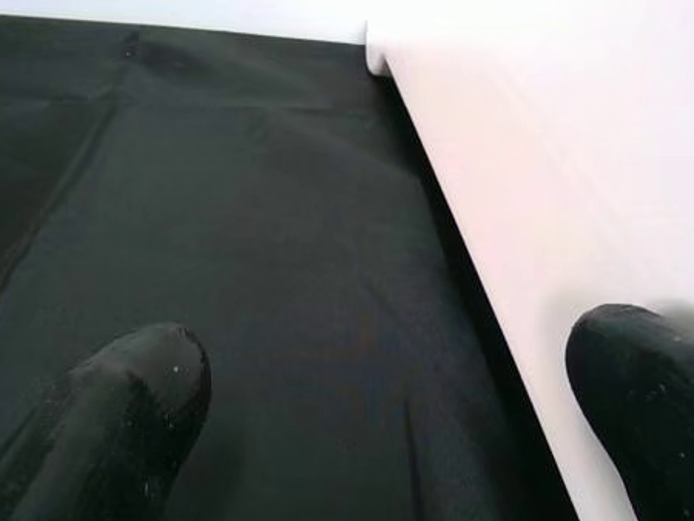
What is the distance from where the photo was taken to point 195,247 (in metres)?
0.281

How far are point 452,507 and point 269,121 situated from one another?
0.289 metres

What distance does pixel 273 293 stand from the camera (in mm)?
256

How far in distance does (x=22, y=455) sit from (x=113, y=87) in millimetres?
366

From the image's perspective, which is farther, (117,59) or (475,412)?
(117,59)

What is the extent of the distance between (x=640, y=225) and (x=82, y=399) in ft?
0.325

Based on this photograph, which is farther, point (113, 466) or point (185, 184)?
point (185, 184)

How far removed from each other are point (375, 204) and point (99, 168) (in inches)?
5.49

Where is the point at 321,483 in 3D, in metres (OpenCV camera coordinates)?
(-0.007, 0.065, 0.180)

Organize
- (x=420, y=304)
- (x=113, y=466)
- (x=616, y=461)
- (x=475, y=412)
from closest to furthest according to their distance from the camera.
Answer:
(x=113, y=466), (x=616, y=461), (x=475, y=412), (x=420, y=304)

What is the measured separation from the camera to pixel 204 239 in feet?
0.939

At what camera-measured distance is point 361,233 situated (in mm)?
305

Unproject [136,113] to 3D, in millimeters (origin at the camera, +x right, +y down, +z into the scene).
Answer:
(-125, -88, 376)

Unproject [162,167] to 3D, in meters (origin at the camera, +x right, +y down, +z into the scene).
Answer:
(-0.100, -0.050, 0.341)

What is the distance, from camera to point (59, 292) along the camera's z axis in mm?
245

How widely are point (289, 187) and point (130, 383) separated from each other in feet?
0.871

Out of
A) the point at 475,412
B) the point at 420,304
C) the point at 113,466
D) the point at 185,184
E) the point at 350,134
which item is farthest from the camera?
the point at 350,134

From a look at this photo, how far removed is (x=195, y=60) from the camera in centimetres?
47.4

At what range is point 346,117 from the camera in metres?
0.423

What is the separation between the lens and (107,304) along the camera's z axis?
24.2 centimetres

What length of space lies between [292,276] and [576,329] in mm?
176

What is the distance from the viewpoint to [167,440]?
3.18 inches

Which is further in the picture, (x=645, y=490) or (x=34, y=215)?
(x=34, y=215)
